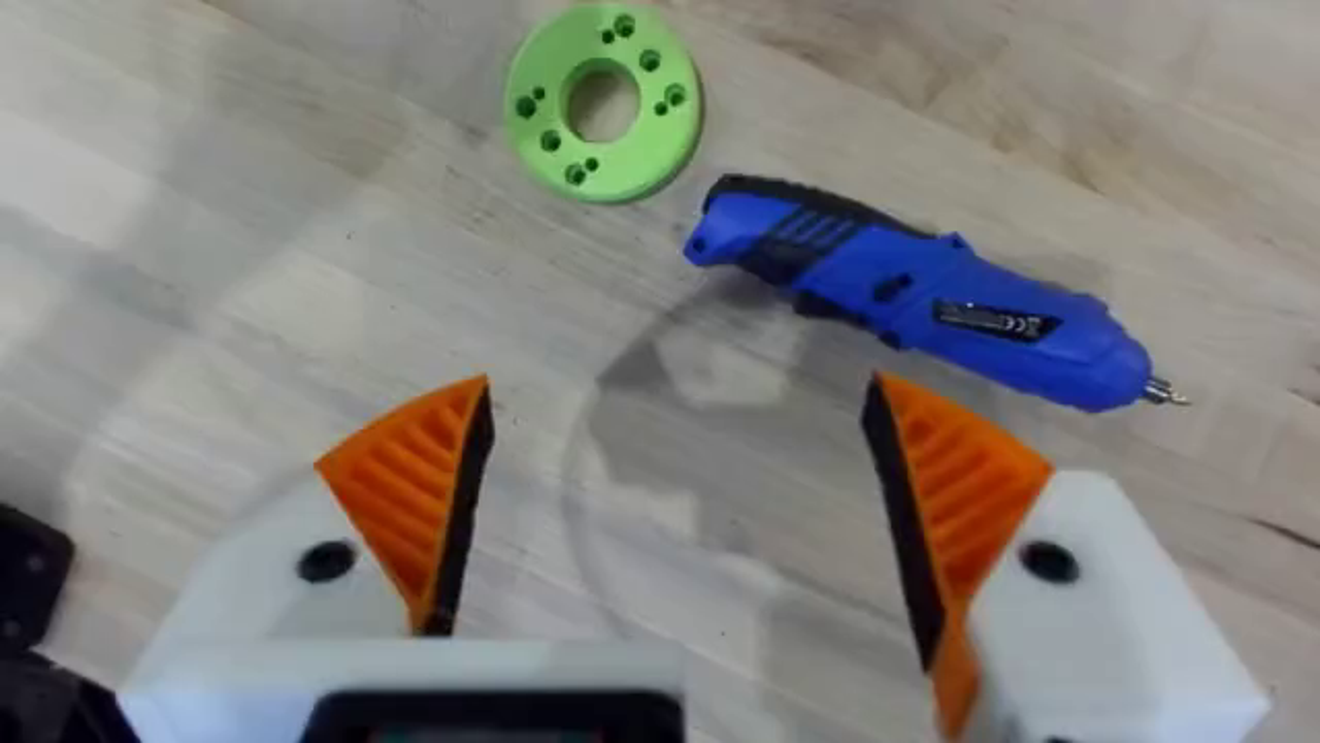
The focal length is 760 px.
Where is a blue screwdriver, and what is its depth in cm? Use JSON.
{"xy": [922, 300], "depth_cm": 31.3}
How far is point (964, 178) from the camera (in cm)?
34.8
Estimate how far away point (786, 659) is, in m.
0.378
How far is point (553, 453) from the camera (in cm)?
37.9
